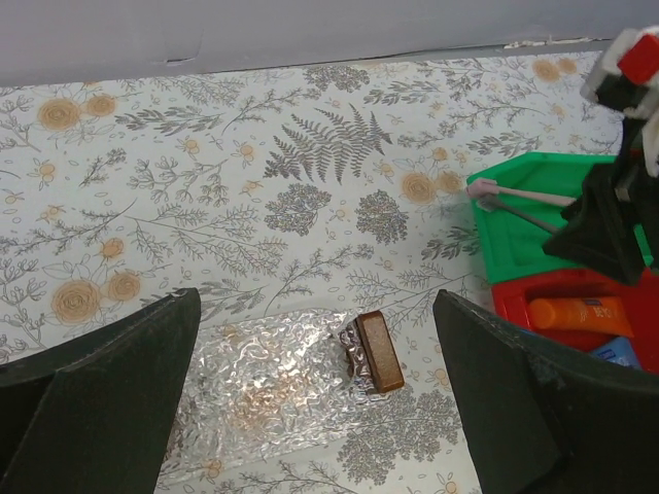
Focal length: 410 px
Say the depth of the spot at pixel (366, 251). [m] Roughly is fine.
0.42 metres

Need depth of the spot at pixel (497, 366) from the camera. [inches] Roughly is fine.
4 inches

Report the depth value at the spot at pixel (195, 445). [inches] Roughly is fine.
13 inches

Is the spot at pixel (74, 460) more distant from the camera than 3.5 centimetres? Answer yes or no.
yes

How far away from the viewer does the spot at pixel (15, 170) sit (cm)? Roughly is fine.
39 centimetres

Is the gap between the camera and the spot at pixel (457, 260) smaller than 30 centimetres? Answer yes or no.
no

